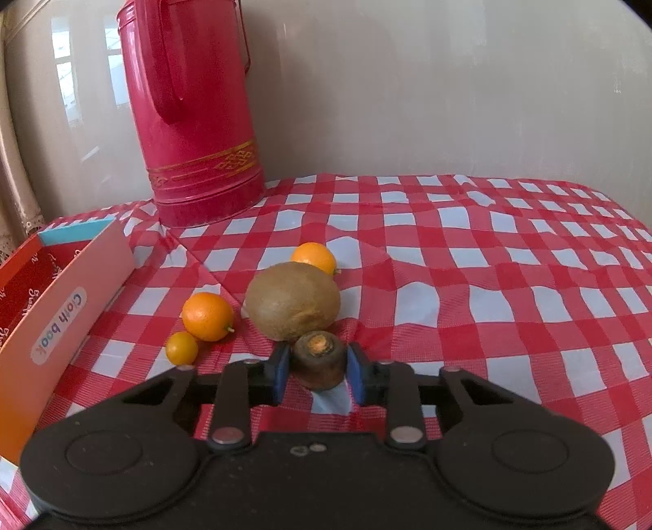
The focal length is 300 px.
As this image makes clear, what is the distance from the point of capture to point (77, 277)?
0.193m

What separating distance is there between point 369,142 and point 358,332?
0.326 metres

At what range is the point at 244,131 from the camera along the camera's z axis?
0.329 m

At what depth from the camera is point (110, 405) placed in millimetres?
57

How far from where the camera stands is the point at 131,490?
3.5cm

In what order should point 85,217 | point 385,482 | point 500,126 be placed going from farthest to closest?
point 85,217
point 500,126
point 385,482

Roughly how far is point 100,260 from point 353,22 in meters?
0.426

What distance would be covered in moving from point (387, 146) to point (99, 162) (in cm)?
54.8

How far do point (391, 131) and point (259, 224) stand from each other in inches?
9.52

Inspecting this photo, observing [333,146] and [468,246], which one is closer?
[468,246]

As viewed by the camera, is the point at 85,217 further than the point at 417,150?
Yes

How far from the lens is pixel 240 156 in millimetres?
332

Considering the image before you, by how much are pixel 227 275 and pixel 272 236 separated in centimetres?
6.7

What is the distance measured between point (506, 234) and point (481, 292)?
10.8 cm

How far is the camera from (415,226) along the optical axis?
0.936 feet

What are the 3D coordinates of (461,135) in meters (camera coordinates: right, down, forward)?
(0.215, -0.213, 0.384)

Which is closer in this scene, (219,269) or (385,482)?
(385,482)

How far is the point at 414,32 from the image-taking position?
12.00 inches

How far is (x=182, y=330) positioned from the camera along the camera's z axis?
0.207 meters

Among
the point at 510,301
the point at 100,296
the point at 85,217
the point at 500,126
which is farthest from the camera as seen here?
the point at 85,217

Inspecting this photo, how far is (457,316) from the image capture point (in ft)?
0.604

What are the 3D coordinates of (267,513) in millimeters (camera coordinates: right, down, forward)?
(-8, 37, 37)

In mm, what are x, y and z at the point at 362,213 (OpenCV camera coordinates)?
(47, -69, 321)
